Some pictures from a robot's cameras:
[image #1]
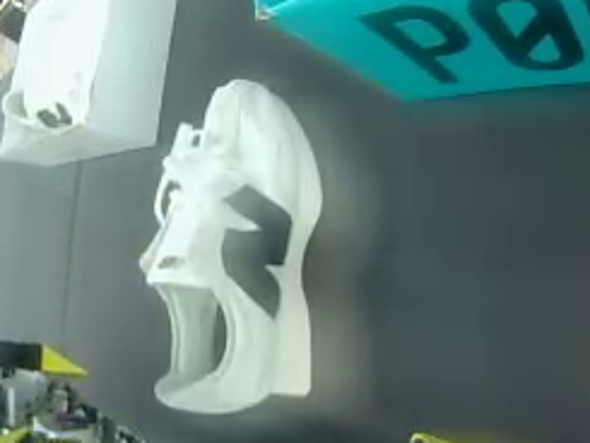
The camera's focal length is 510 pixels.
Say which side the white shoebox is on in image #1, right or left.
Left.
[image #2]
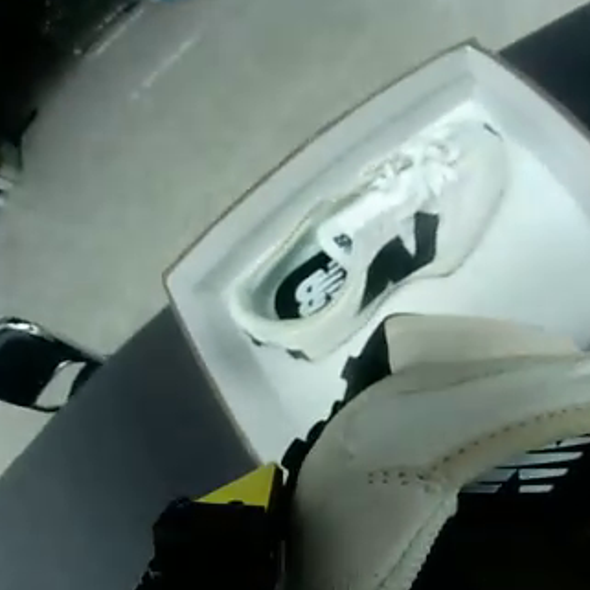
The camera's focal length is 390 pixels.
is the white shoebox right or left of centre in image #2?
Right.
